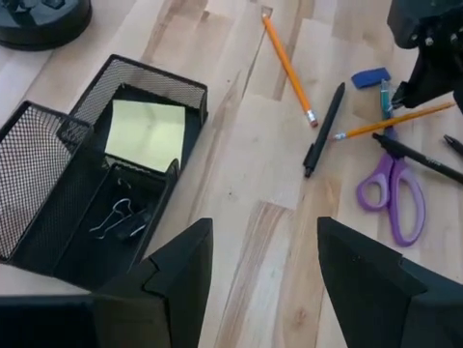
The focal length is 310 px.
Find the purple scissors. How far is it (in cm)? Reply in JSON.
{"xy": [392, 173], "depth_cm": 34.5}
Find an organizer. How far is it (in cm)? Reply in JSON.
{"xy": [70, 178], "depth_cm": 24.6}
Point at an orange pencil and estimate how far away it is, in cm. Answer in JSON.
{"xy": [271, 32], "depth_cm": 41.0}
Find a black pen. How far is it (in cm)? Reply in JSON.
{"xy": [394, 146], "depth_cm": 35.2}
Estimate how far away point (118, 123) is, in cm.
32.9
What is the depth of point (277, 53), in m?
0.40
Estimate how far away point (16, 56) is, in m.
0.36
